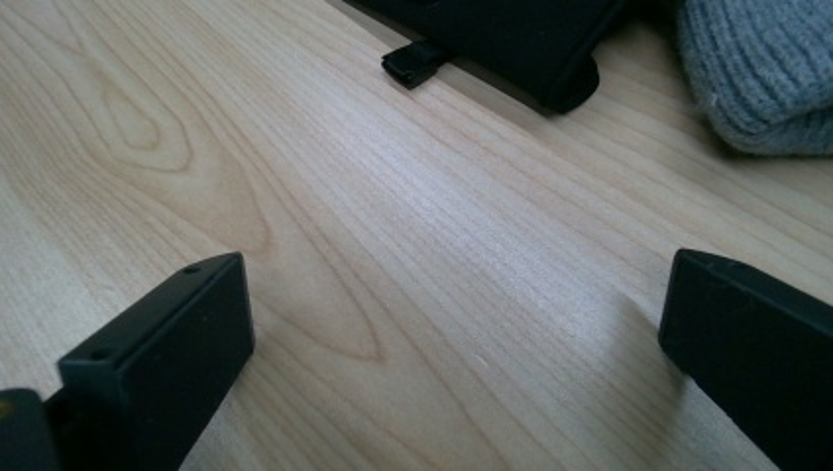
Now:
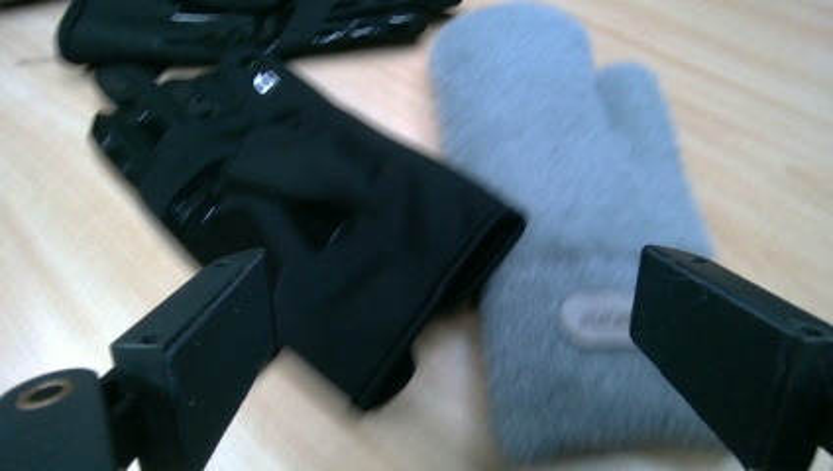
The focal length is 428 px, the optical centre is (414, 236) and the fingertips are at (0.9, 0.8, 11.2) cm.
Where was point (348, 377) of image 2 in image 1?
[532, 78]
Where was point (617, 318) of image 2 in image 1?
out of view
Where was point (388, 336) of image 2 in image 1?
[571, 34]
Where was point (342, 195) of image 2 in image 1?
out of view
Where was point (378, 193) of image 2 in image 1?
out of view
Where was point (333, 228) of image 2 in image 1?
out of view
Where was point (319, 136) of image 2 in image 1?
out of view
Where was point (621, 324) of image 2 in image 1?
out of view
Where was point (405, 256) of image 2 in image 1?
out of view
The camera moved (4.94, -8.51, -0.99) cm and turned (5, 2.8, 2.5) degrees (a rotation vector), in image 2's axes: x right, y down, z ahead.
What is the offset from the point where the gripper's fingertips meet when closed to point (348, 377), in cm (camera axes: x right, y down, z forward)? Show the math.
In image 1: (532, 78)
Lens distortion: small
With the camera's turn undone = (532, 78) rotated by (-5, -2.8, -2.5) degrees = (501, 116)
Shift in y = 116 − 377 = -261 px
Pixels from centre = 116 − 236 = -120 px
Depth = (focal length × move down − pixels from centre × move ahead) / shift = (428 × (-8.51) − (-120) × (-0.99)) / (-261) = (-3642.28 − 118.8) / (-261) = -3761.08 / (-261) = 14.4 cm
Right of the camera = (x − centre x) × depth / focal length = (348 − 414) × 14.4 / 428 = -2.2 cm
Down from the camera = (y − centre y) × depth / focal length = (377 − 236) × 14.4 / 428 = 4.7 cm
Offset = (right, down, depth) − fingertips = (-2.2, 4.7, 14.4) − (0.9, 0.8, 11.2) = (-3.1, 3.9, 3.2) cm
Is that point where the fingertips would close? no
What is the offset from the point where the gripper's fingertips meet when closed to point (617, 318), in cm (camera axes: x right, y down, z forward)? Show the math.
In image 1: out of view, so can't triangulate
Estimated depth ≈ 13.6 cm
Right of the camera = (x − centre x) × depth / focal length = (617 − 414) × 13.6 / 428 = 6.5 cm
Down from the camera = (y − centre y) × depth / focal length = (318 − 236) × 13.6 / 428 = 2.6 cm
Offset = (right, down, depth) − fingertips = (6.5, 2.6, 13.6) − (0.9, 0.8, 11.2) = (5.6, 1.8, 2.4) cm
Is that point where the fingertips would close? no
